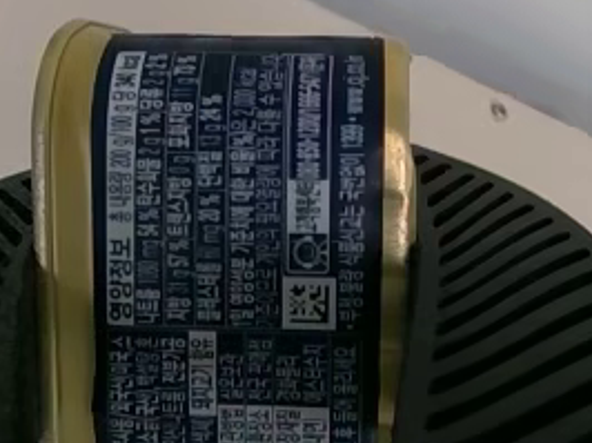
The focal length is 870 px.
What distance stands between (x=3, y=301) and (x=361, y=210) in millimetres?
43

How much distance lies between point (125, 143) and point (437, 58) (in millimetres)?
622

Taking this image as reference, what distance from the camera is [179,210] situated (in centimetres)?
10.8

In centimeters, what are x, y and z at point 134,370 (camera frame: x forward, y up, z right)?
(11.0, -1.8, -2.0)

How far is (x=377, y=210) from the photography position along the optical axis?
0.351 feet

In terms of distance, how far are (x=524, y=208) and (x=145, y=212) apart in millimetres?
49

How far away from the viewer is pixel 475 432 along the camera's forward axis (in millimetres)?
81

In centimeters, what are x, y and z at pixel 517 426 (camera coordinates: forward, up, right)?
(8.2, -1.9, 2.0)

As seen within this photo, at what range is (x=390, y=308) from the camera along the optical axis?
0.108 metres

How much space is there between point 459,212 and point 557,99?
0.671 metres

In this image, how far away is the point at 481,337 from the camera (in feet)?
0.306

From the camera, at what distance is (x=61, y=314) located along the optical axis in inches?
4.29

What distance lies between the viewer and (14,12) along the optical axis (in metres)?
0.451

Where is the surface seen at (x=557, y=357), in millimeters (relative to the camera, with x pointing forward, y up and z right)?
(89, -14, 27)

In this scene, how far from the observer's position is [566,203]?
25.68 inches

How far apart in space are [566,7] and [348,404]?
583mm

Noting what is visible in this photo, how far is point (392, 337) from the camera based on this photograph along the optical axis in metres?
0.109
